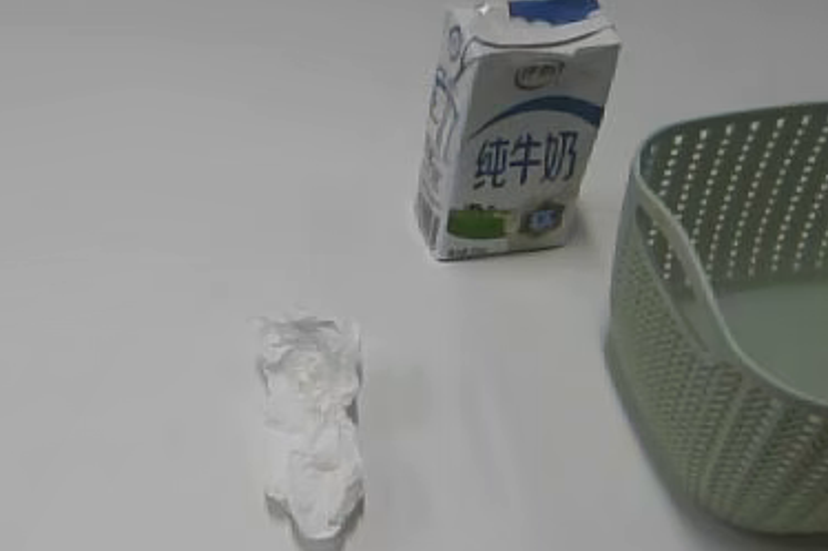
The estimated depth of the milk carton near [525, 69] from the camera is 43.0 cm.
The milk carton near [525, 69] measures 6.9 cm across.
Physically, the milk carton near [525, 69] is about 10.5 cm in length.
